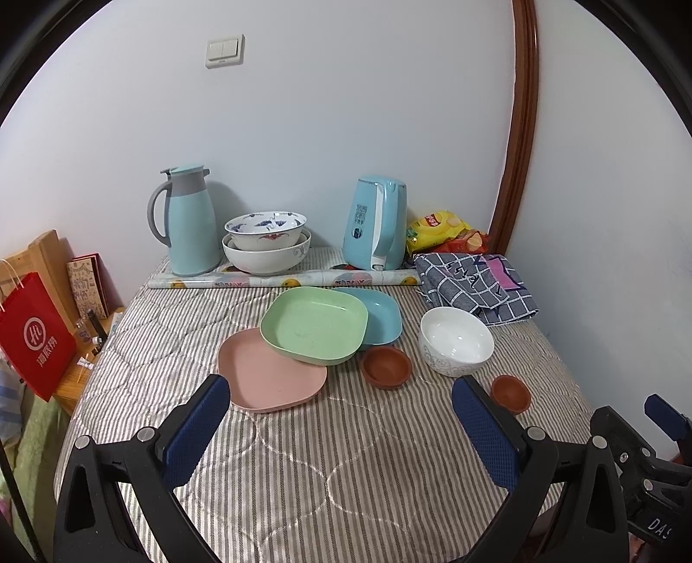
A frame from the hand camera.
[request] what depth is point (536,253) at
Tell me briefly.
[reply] Looking through the camera, point (536,253) is about 605 mm away.
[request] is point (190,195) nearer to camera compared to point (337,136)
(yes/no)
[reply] Yes.
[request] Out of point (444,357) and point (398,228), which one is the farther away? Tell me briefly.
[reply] Seen from the camera, of point (444,357) and point (398,228) the further one is point (398,228).
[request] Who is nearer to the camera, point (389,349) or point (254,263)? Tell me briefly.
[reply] Out of point (389,349) and point (254,263), closest to the camera is point (389,349).
